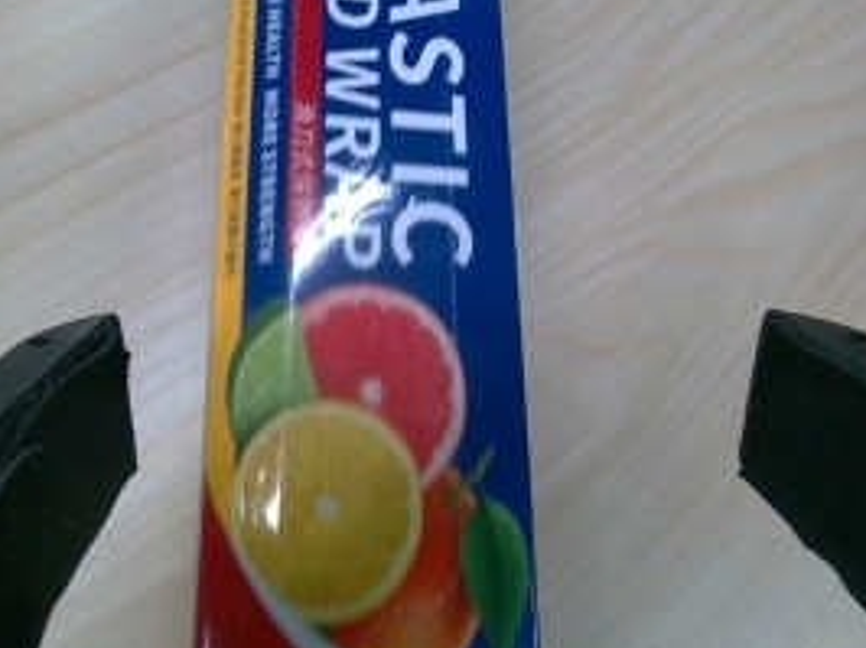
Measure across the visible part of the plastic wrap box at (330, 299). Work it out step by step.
Physical size ~ 5.2 cm
Edge pixels: (216, 299), (516, 299)
Apparent size = 516 - 216 = 300 px
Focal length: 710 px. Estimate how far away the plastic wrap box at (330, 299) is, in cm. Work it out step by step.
Distance = focal length * physical size / apparent size = 710 * 5.2 / 300 = 12.3 cm
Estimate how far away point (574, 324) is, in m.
0.17
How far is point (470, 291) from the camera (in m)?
0.12
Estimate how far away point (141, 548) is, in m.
0.15
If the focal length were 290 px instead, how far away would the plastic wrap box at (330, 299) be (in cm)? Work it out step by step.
Distance = focal length * physical size / apparent size = 290 * 5.2 / 300 = 5.0 cm
